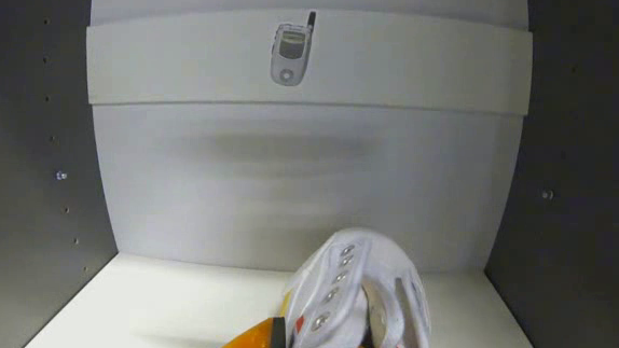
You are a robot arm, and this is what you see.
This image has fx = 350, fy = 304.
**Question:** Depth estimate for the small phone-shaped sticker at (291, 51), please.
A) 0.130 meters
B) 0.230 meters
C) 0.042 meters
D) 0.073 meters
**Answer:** B)

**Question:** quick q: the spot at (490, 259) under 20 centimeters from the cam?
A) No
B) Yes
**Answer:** A)

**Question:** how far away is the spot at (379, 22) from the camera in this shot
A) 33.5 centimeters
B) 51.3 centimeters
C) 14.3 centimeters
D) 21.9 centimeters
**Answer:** D)

